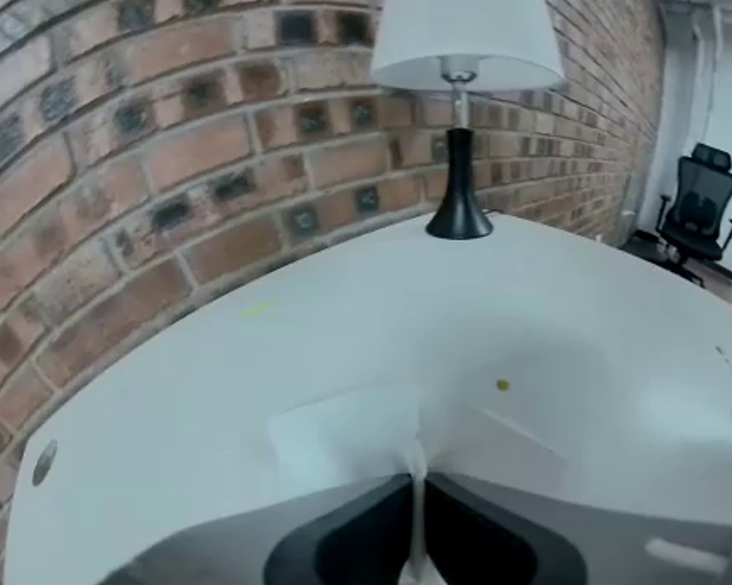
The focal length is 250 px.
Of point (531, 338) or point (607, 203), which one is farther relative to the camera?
point (607, 203)

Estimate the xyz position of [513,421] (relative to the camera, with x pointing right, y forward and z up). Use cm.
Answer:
(7.6, 10.8, -6.6)

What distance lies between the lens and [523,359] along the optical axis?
0.470ft

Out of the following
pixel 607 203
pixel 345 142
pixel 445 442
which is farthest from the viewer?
pixel 607 203

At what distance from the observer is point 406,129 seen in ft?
1.220

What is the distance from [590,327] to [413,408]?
0.156 m

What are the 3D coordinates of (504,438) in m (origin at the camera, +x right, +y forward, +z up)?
(0.071, 0.105, -0.074)

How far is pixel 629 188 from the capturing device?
1236mm

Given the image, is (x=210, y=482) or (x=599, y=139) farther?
(x=599, y=139)

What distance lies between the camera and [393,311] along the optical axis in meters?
0.216

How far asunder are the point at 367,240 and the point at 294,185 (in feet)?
0.397

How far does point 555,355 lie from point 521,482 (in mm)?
90

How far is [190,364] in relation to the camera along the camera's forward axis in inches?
8.47

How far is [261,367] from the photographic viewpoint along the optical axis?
189 millimetres

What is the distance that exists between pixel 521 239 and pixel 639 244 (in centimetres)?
293.6

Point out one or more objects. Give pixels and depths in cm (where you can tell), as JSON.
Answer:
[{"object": "white tissue", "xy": [344, 426], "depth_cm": 13.1}, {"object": "white table", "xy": [656, 362]}, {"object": "black-stemmed lamp", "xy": [460, 32]}, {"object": "brick wall", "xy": [115, 124]}]

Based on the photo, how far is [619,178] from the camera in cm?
101.8

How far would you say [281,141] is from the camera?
0.298 m
